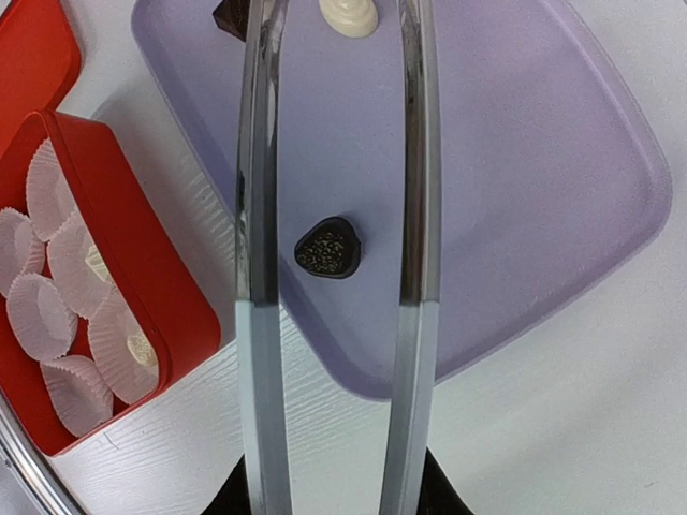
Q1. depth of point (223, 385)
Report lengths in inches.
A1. 8.4 inches

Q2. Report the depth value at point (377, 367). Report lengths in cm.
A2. 19.2 centimetres

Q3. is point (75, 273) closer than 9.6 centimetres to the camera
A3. No

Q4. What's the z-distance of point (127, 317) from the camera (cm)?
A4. 20.7 centimetres

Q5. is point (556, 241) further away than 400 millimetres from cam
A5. No

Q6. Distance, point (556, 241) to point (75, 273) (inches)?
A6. 11.6 inches

